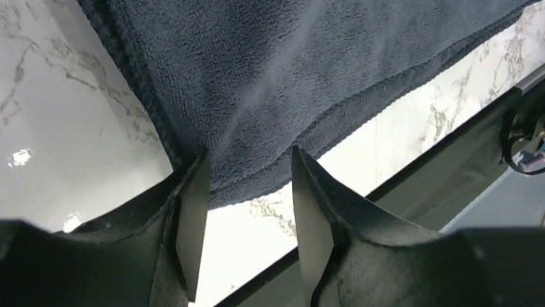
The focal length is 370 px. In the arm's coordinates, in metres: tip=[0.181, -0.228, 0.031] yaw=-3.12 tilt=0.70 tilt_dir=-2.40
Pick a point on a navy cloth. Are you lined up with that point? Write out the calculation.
Navy cloth: pixel (264, 18)
Where the gripper would land if lowered vertically: (234, 147)
Offset right in the picture: about 0.012 m
Offset up in the picture: about 0.055 m
Picture right, in the arm's axes = (cos(yaw), sin(yaw)) = (cos(-3.12), sin(-3.12)) = (-1.000, -0.022)
Picture up, in the arm's axes = (-sin(yaw), cos(yaw)) = (0.022, -1.000)
Move = offset right * picture right + offset up * picture up = 0.012 * (-1.000, -0.022) + 0.055 * (0.022, -1.000) = (-0.011, -0.055) m
Goal = tip + move = (0.181, -0.228) + (-0.011, -0.055) = (0.170, -0.283) m
Length of the move = sqrt((-0.011)^2 + (-0.055)^2) = 0.056 m
Lined up (within 0.02 m)? 0.056 >= 0.02, so no
